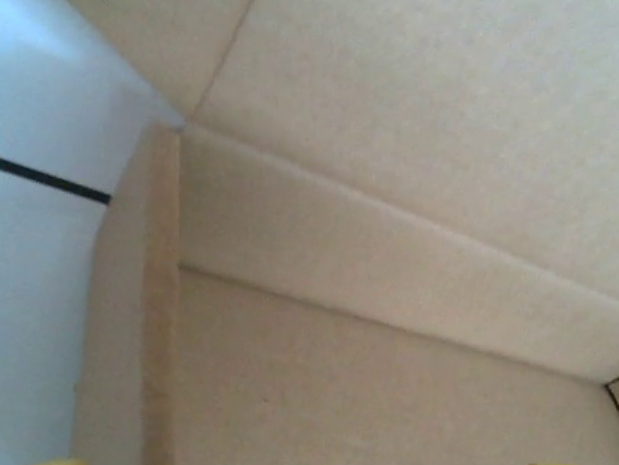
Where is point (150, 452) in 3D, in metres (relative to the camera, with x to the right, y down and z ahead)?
(-0.027, 0.037, 0.095)

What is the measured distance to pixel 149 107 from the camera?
0.673ft

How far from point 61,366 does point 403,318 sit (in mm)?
127

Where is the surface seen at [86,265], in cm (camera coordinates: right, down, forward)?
(-6.8, 1.0, 17.7)

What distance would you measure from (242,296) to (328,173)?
0.057 metres

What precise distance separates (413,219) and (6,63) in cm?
13.5

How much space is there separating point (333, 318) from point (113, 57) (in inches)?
4.71

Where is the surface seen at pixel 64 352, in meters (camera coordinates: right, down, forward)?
(-0.071, 0.035, 0.166)

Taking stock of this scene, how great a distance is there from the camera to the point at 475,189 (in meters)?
0.182

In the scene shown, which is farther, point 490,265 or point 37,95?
point 490,265

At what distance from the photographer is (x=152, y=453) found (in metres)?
0.095

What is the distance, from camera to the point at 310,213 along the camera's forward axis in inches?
7.09

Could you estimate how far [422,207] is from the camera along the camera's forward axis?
7.26 inches

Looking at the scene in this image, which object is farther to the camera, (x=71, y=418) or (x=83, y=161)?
(x=83, y=161)

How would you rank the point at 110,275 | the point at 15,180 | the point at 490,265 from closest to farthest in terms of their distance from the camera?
the point at 110,275 → the point at 15,180 → the point at 490,265

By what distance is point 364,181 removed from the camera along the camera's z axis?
173mm

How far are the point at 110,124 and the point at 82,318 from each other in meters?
0.066

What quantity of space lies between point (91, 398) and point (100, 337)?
15mm

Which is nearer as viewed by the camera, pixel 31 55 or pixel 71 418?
pixel 71 418

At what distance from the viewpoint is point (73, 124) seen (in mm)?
188

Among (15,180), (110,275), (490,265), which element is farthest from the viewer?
(490,265)

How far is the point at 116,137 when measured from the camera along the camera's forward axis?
19.5 centimetres

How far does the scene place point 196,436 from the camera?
16.5 centimetres
